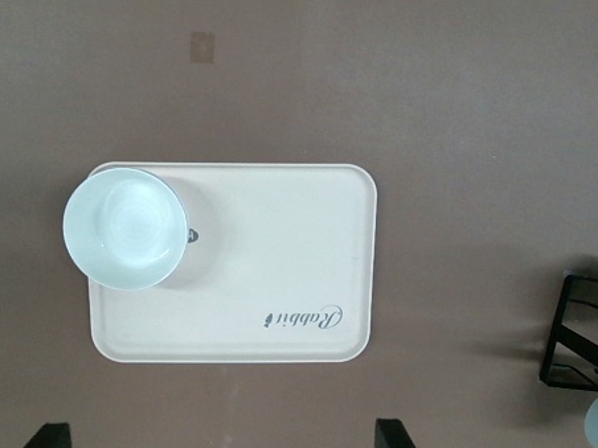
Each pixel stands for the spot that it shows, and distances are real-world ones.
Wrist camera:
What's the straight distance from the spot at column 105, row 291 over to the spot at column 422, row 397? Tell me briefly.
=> roughly 0.38 meters
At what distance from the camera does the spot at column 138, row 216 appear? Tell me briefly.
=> 0.52 meters from the camera.
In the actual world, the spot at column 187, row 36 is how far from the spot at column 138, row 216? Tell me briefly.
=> Close to 0.19 meters.
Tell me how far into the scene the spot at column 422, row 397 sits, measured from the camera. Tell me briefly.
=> Approximately 0.60 meters.
